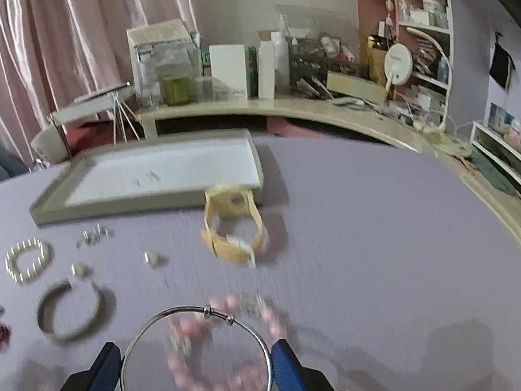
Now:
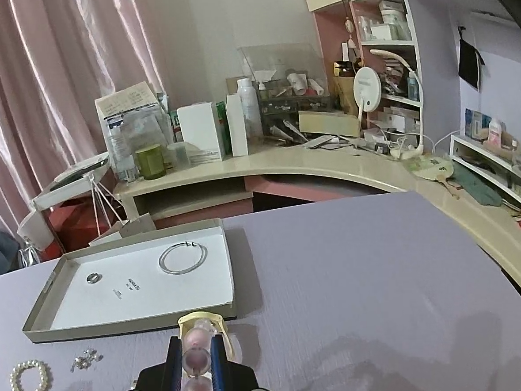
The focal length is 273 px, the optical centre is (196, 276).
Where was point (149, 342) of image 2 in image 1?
[166, 221]
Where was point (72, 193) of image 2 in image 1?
[93, 108]
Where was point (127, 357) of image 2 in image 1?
[141, 233]
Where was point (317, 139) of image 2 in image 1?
[343, 98]
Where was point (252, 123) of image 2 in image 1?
[281, 74]
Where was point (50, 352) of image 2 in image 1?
[54, 233]
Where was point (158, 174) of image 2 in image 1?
[182, 102]
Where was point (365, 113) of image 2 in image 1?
[393, 86]
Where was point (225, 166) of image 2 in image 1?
[249, 104]
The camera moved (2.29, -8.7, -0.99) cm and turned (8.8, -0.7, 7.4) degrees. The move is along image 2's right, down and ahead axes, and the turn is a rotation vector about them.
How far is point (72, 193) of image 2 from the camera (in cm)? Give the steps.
Match in image 1: (93, 108)
Lens distortion: too large to triangulate
Estimated depth ≈ 69.5 cm
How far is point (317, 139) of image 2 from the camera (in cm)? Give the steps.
Match in image 1: (343, 98)
Lens distortion: too large to triangulate
Estimated depth ≈ 78.0 cm
